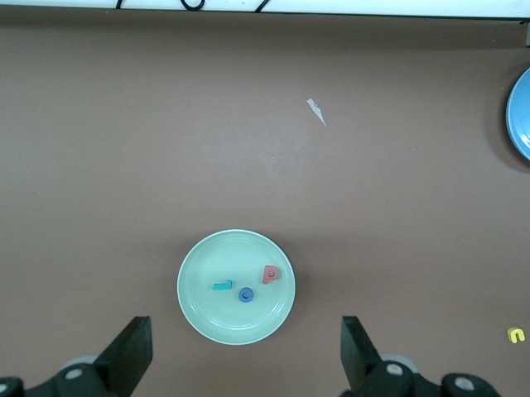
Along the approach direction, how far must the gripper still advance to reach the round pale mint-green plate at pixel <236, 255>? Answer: 389 millimeters
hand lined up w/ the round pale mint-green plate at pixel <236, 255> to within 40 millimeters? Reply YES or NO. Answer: NO
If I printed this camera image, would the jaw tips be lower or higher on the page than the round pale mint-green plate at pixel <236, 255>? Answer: lower
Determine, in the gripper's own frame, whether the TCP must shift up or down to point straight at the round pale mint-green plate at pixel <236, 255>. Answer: down
